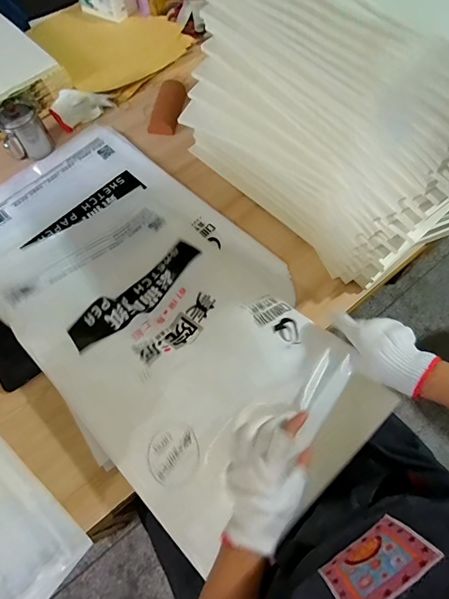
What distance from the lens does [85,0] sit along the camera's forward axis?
105.4cm

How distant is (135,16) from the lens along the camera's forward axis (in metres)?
1.074

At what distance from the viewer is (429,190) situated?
445mm

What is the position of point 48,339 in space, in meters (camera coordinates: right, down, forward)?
(-0.292, 0.067, 0.614)

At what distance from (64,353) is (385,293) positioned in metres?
1.314

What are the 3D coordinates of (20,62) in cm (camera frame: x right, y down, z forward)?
(-50.9, -59.2, 94.3)

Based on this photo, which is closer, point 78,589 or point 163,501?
point 163,501

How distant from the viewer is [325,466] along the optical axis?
20.27 inches

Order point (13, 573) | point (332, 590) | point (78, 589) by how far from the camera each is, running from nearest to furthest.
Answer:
point (332, 590)
point (13, 573)
point (78, 589)

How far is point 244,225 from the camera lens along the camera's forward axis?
77.5 centimetres

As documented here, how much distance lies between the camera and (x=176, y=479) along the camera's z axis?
19.32 inches

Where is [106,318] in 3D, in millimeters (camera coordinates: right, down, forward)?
(-200, 34, 628)

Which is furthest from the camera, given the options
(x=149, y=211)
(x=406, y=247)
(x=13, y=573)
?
(x=149, y=211)

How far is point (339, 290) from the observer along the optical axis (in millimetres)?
677

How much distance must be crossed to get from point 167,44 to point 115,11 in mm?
182

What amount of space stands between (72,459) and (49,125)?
772 millimetres

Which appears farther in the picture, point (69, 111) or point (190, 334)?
point (69, 111)

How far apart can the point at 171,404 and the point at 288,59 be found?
1.707 feet

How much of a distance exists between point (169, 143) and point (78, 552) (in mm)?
804

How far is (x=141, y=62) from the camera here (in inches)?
39.51

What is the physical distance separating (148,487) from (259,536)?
0.604ft

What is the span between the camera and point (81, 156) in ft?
2.843

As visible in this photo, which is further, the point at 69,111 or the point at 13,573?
the point at 69,111
